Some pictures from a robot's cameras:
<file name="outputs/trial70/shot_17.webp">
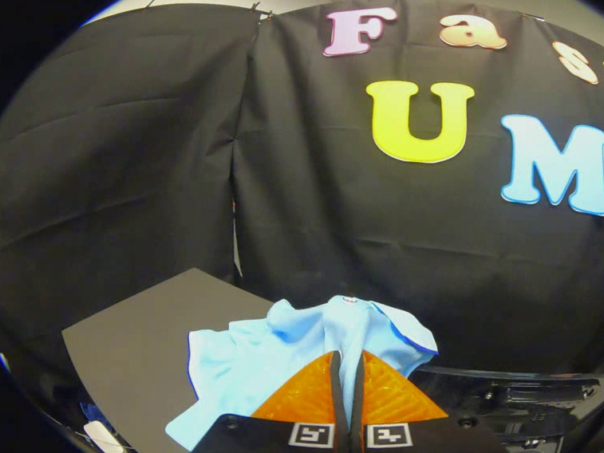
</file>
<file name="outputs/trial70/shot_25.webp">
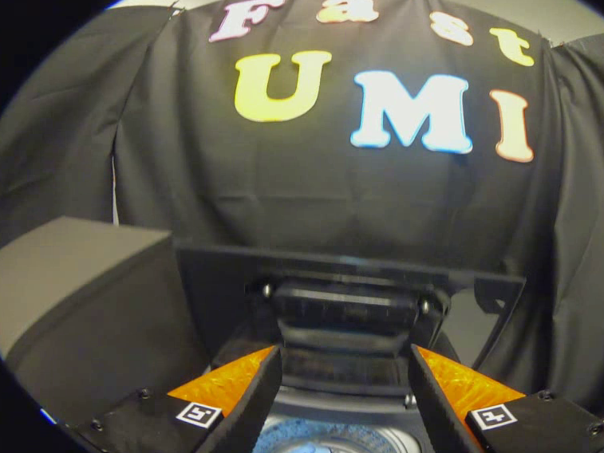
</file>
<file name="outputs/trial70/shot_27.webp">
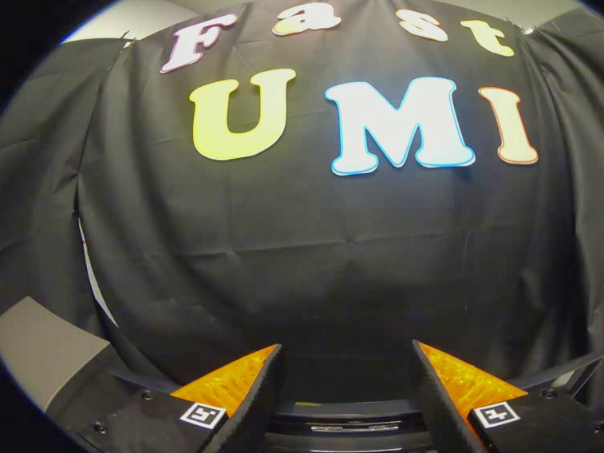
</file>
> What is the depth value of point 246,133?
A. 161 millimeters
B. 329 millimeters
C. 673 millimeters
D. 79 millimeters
C.
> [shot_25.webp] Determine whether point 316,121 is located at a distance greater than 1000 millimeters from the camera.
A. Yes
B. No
B.
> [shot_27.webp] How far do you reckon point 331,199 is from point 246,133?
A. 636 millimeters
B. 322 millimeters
B.
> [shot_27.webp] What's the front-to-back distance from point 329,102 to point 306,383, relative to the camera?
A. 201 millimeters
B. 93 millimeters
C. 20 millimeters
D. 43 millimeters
B.
